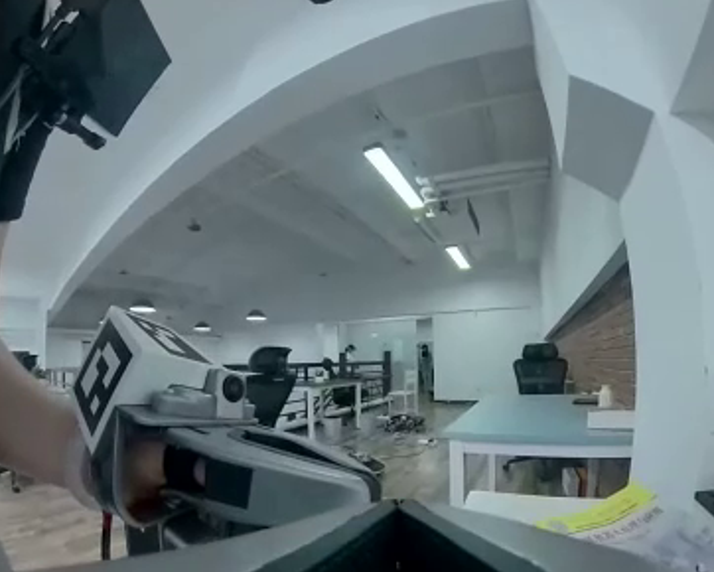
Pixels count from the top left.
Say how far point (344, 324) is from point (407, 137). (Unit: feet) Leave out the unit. 10.4
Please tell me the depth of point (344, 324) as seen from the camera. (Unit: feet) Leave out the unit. 17.0
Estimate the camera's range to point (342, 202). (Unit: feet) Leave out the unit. 13.4
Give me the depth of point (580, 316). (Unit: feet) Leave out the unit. 7.2
